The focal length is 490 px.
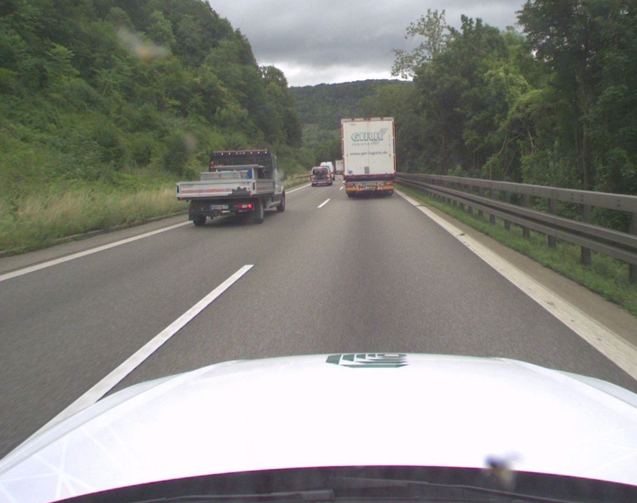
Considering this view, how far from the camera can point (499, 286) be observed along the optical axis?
622cm

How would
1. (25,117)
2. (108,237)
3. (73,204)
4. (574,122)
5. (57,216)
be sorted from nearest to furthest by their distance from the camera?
1. (57,216)
2. (108,237)
3. (73,204)
4. (574,122)
5. (25,117)

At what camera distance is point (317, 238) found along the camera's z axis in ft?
36.5

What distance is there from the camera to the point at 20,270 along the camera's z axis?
8646mm

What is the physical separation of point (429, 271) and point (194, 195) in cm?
732

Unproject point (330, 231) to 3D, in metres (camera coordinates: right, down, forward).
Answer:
(0.36, -0.53, 12.38)

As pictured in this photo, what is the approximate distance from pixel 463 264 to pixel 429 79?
32116mm

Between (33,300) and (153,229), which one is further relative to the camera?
(153,229)

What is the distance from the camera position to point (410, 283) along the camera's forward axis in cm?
655

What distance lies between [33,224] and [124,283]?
491 centimetres

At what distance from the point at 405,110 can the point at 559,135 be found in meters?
36.8

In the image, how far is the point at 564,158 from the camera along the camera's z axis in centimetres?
1763

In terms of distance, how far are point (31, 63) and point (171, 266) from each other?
216 ft

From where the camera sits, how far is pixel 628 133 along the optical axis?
13.7 m

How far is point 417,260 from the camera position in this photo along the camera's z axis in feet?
26.6

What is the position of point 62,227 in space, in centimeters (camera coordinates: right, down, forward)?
(-589, -62, 1209)

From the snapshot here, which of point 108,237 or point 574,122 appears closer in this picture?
point 108,237

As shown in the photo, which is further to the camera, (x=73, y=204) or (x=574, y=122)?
(x=574, y=122)

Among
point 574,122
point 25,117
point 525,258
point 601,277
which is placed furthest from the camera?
point 25,117

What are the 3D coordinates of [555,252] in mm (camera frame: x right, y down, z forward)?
(3962, 15, 7986)

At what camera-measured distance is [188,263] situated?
8.69m

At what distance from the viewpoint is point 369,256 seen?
346 inches

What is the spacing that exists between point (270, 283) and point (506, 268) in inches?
137
